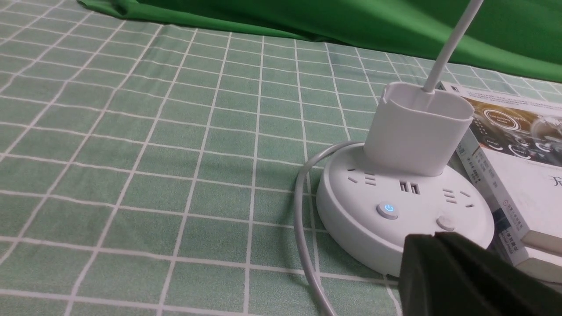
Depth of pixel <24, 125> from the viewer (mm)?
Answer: 368 mm
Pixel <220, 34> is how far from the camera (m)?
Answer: 0.605 m
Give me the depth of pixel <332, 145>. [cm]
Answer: 40.2 cm
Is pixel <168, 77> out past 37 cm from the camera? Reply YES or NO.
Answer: YES
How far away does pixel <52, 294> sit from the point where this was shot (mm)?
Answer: 242 mm
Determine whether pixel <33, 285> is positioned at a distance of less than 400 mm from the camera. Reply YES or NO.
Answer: YES
